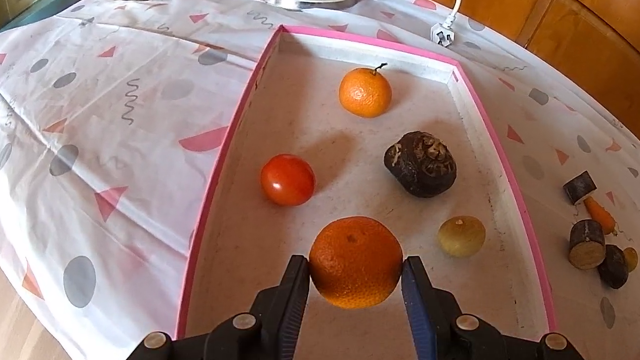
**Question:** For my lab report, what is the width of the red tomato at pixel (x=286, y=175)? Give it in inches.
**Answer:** Roughly 1.2 inches.

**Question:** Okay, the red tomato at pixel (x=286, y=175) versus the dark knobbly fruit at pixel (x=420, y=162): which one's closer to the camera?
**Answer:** The red tomato.

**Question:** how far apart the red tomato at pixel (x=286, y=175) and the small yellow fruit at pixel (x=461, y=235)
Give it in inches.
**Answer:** Roughly 4.0 inches.

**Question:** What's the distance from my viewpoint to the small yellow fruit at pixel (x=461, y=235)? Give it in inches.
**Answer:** Roughly 6.4 inches.

